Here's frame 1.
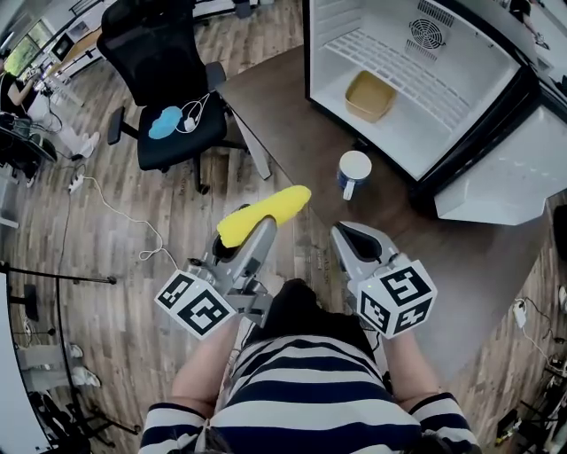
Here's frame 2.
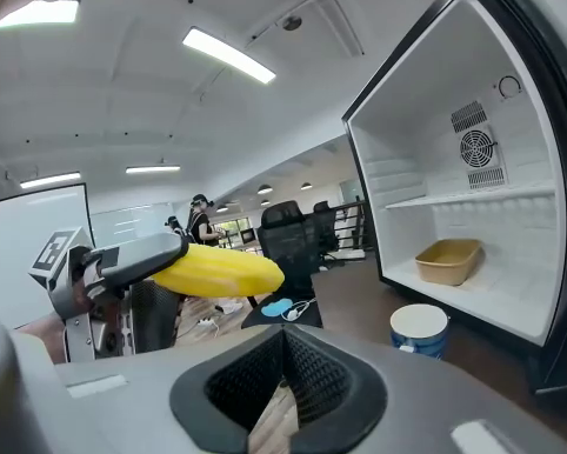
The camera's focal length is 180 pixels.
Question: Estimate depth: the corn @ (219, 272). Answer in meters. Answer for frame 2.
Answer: 0.15

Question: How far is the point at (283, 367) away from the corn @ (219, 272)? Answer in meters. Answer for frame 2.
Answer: 0.09

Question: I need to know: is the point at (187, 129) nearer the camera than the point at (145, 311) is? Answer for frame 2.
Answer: No.

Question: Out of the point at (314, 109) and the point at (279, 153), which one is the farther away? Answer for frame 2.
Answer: point at (279, 153)

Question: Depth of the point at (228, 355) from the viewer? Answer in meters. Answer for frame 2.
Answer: 0.07

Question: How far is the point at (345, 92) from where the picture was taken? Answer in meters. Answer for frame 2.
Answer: 2.49

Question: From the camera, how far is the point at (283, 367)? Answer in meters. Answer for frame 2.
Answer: 0.09

